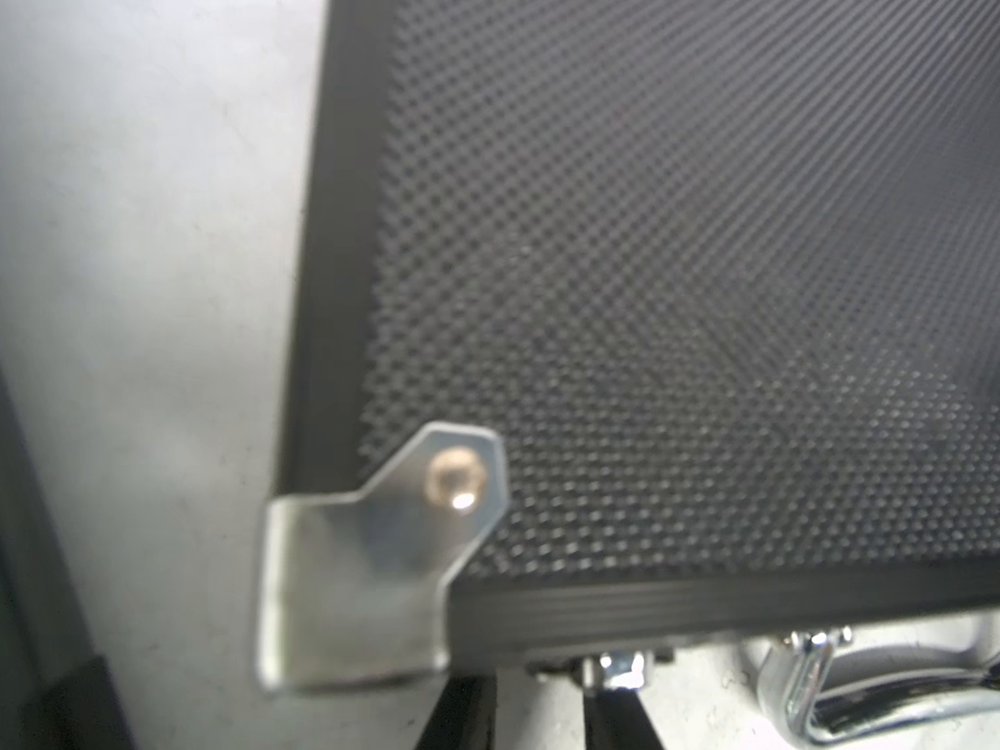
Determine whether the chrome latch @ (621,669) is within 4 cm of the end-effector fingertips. yes
